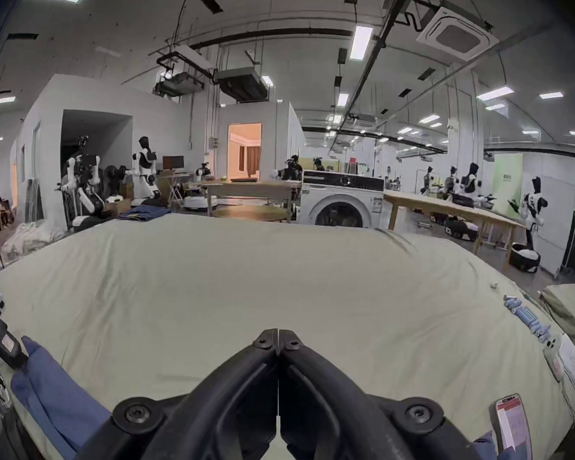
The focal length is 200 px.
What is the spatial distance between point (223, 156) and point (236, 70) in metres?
2.811

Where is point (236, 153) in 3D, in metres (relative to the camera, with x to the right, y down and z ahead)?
(-1.728, -2.654, 6.595)

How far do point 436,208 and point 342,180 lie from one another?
2.447ft

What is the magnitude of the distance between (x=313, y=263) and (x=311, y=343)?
30.3 cm

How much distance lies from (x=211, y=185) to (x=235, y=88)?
4.675 metres

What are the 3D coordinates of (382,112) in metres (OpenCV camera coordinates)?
(4.199, -5.199, 7.448)

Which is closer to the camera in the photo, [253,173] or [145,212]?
[145,212]

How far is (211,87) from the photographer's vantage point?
5.072 m

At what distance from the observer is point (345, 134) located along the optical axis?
7373mm

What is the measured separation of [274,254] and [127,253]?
490mm

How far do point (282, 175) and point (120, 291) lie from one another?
2619 mm

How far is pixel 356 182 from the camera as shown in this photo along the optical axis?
132.0 cm

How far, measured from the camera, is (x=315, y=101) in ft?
25.000

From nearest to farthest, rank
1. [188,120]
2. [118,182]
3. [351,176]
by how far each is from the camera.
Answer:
[351,176] < [118,182] < [188,120]

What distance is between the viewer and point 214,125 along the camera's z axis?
225.18 inches

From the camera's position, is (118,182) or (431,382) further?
(118,182)

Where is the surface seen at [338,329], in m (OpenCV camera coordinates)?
(0.091, 0.171, 0.320)

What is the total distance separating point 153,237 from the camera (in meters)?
0.684

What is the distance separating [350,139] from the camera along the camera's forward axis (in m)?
7.390

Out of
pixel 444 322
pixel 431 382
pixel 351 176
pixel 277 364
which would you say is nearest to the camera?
pixel 277 364

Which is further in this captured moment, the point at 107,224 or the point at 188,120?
the point at 188,120

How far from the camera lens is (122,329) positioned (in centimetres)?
24.4

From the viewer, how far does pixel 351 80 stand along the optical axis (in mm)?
6717
